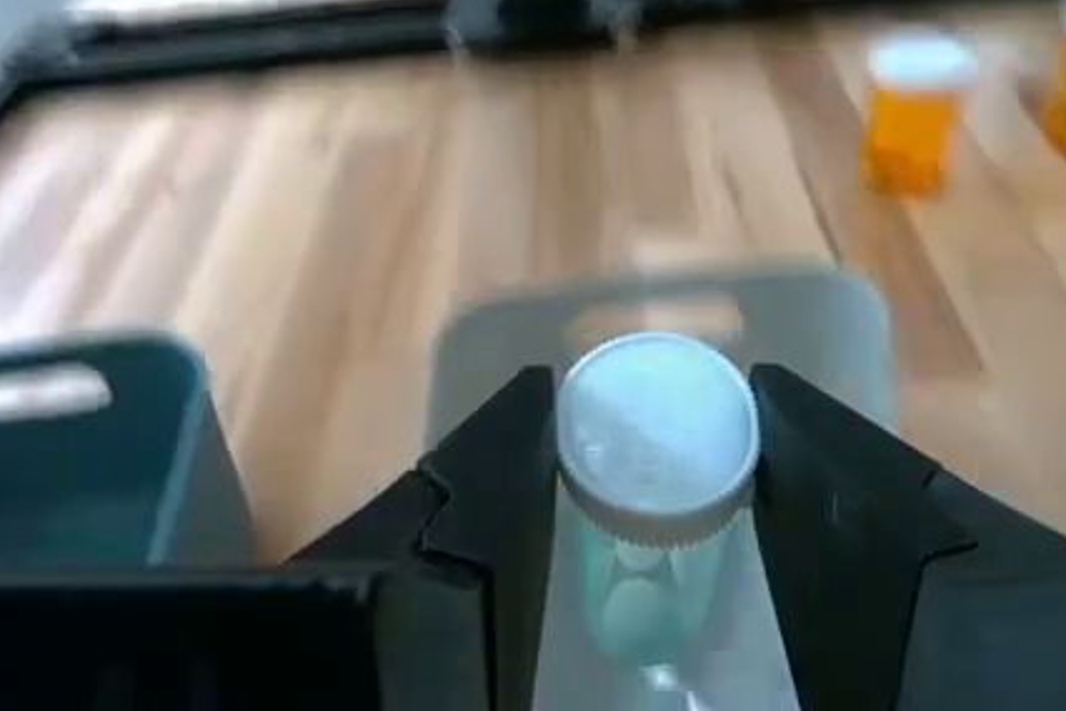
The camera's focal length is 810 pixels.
Edge to edge, the orange bottle located at (919, 61) spans 1.5 inches.
At full length, the orange bottle located at (919, 61) measures close to 3.0 inches.
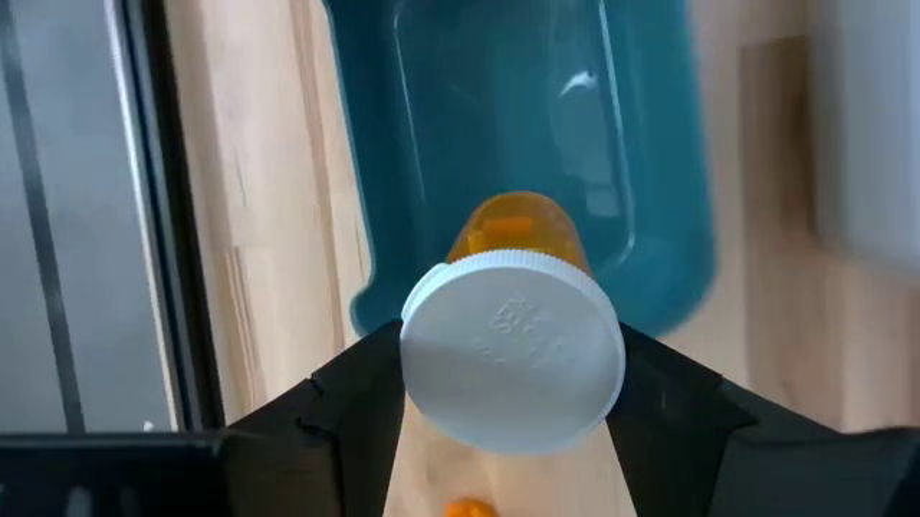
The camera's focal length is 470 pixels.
Edge to edge, the white cap spans 1.7 inches.
